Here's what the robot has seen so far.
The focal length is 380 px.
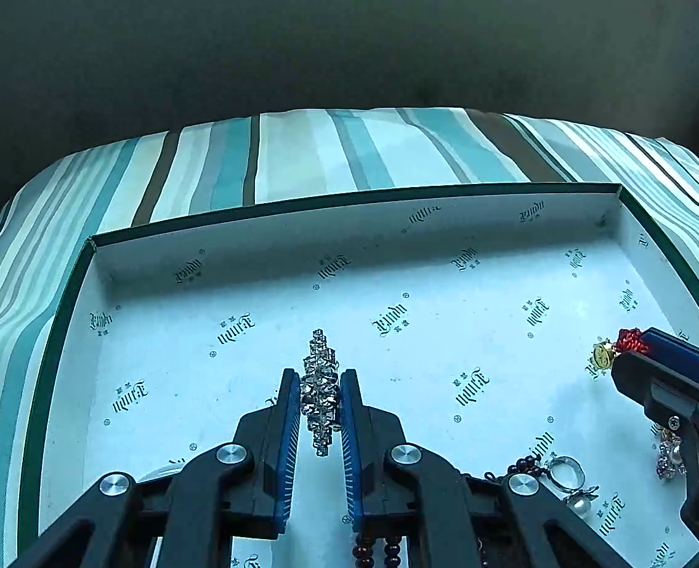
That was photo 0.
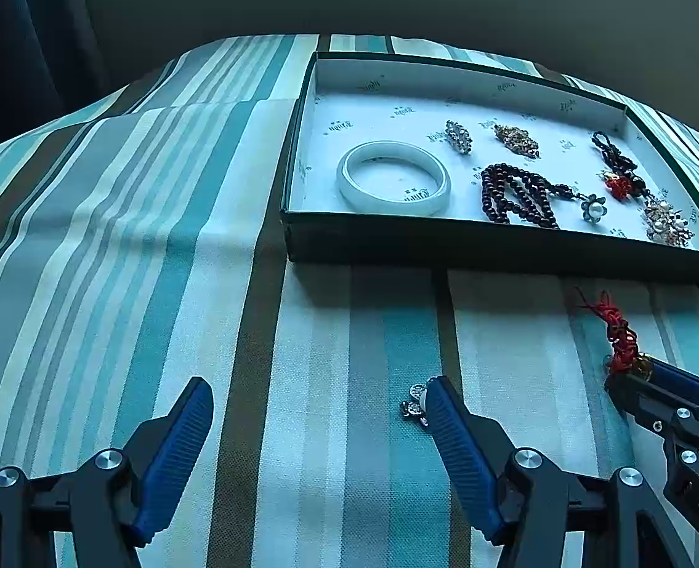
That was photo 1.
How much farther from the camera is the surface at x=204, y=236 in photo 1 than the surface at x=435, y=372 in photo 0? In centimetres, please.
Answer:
3.8
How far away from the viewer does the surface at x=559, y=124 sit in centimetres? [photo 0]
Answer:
38.7
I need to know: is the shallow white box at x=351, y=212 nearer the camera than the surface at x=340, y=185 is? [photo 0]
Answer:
Yes.
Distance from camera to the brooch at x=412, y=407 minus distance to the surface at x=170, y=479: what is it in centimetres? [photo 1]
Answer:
7.3
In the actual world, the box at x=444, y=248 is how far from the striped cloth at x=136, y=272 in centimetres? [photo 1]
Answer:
16.2
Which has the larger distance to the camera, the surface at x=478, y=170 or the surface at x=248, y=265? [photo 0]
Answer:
surface at x=478, y=170
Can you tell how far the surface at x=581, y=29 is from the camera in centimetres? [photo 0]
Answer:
50.7
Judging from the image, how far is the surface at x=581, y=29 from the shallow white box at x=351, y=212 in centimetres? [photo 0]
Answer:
72.2
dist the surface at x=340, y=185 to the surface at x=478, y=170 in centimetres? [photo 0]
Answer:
11.2
